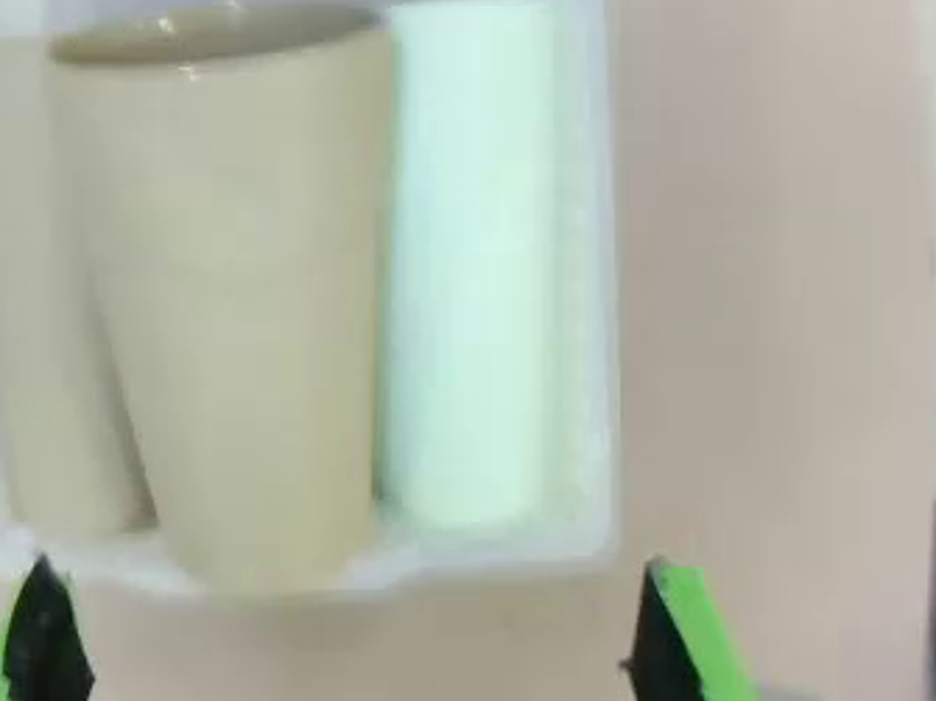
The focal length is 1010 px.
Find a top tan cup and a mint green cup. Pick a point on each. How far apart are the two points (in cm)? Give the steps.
Top tan cup: at (238, 286), depth ≈ 24.2 cm
Mint green cup: at (465, 297), depth ≈ 28.3 cm
Gap in the image plane ≈ 5.9 cm
Depth gap = 28.3 − 24.2 = 4.1 cm
Total distance = √(gap in the image plane² + depth gap²) = √(5.9² + 4.1²) = 7.2 cm
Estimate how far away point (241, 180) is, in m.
0.230
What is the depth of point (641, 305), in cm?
36.6
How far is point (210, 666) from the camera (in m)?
0.378
